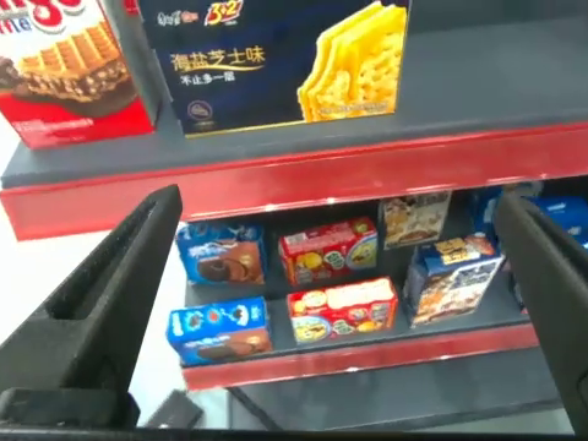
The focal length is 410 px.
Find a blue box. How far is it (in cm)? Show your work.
Position in the image: (216, 332)
Opposite edges: (168, 339), (266, 325)
Span in pixels = √((266 − 168)² + (339 − 325)²) = 99 px
True span ≈ 13.6 cm
Distance from the camera = focal length × true span / span in pixels = 410 × 13.6 / 99 = 56.3 cm
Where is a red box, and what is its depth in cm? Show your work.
Position in the image: (347, 310)
Opposite edges: (291, 319), (397, 301)
Span in pixels = √((397 − 291)² + (319 − 301)²) = 108 px
True span ≈ 15.4 cm
Distance from the camera = focal length × true span / span in pixels = 410 × 15.4 / 108 = 58.5 cm
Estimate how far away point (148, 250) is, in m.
0.102
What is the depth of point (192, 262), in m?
0.660
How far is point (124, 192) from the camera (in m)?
0.291
